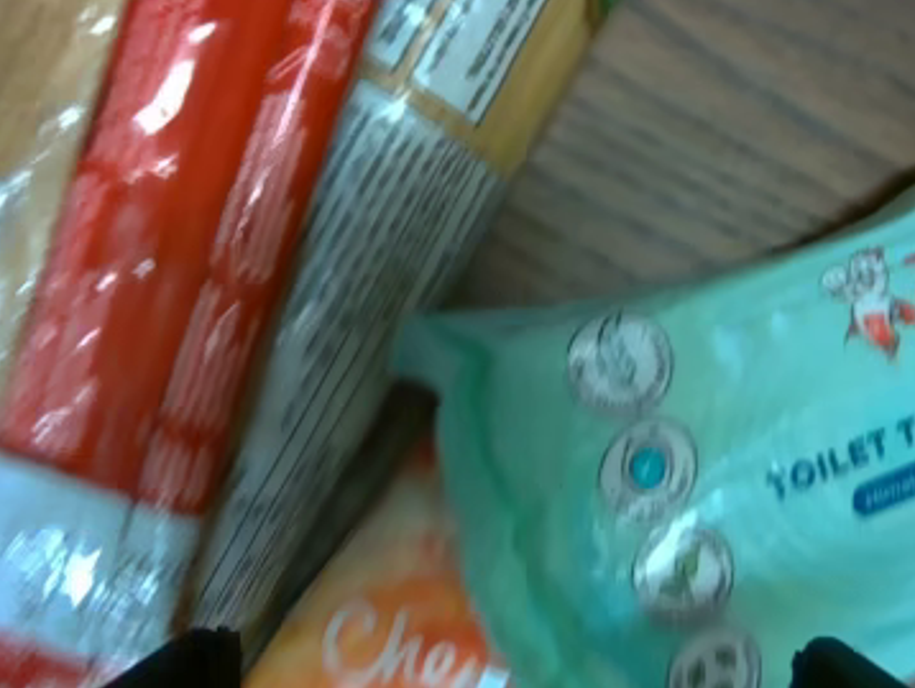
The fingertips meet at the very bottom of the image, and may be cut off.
Tell me the gap between the fingertips and the green packet. A rough figure will do. Tell me briefly.
Answer:
Looks like 6 centimeters.
